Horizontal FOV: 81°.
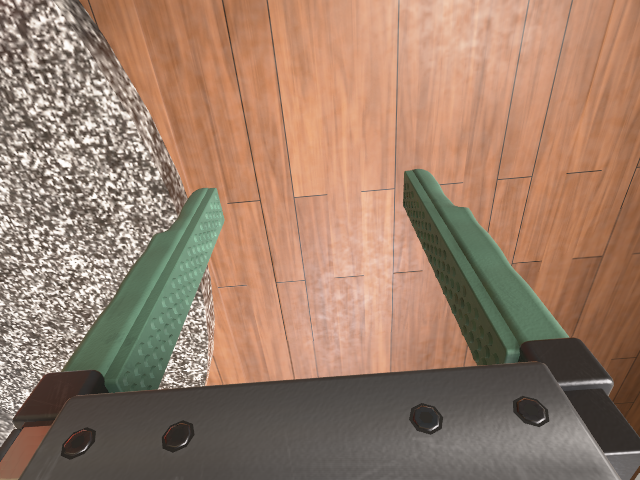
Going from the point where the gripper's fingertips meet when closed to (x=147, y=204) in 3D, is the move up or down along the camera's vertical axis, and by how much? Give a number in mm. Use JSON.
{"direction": "up", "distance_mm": 27}

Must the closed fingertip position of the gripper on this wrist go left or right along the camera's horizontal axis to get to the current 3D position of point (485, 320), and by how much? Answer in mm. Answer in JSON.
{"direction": "right", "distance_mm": 42}

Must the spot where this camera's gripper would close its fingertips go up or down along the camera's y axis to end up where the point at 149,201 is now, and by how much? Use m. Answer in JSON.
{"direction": "up", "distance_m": 0.030}

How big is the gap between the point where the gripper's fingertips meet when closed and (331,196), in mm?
1296

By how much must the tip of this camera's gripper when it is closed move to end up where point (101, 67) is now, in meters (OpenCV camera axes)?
(-0.233, -0.167, 0.239)

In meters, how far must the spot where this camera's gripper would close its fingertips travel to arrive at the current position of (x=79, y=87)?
0.387

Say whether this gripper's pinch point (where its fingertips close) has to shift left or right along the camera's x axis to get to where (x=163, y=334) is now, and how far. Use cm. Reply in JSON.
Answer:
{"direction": "left", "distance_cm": 3.9}

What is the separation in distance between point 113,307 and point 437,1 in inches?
51.92

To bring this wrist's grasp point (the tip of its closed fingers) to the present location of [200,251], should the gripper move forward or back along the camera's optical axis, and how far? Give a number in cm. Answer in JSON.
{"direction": "back", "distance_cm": 3.2}

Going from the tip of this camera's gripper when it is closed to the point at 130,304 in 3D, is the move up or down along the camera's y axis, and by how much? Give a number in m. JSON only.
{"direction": "down", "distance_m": 0.036}

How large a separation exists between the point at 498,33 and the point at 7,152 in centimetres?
129.3

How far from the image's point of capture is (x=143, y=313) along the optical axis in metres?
0.097

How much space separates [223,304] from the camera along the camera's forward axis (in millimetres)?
1733

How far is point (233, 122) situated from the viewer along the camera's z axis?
129.6 centimetres

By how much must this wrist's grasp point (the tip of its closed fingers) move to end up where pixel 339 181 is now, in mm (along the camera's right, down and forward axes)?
(78, -202, 1254)

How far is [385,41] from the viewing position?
1174 mm

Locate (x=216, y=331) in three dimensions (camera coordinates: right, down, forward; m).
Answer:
(-0.502, 0.444, 1.823)

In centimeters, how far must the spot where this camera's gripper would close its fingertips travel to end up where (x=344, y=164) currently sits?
124.9

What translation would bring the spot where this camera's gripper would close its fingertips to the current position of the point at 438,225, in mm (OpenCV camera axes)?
(42, 15, -46)

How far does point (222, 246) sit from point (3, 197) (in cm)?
108.7
